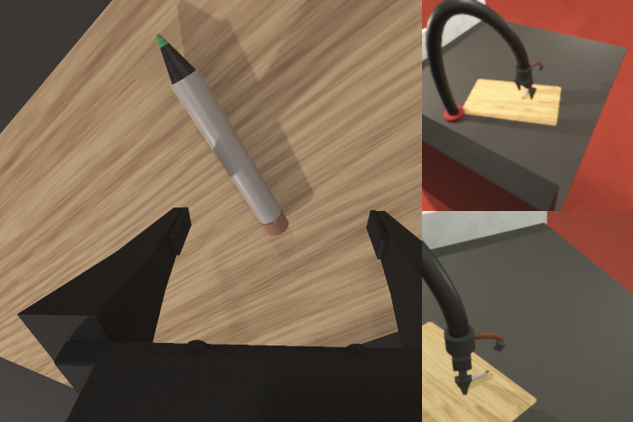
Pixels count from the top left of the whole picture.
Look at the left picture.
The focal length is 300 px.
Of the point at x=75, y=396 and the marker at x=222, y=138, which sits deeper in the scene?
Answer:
point at x=75, y=396
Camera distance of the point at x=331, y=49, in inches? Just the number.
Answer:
4.0
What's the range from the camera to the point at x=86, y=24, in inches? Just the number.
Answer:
4.7
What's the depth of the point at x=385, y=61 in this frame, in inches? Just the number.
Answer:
3.9
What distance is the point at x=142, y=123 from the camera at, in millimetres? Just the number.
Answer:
136
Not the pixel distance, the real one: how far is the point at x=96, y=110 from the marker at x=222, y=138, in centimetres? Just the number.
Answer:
5.5
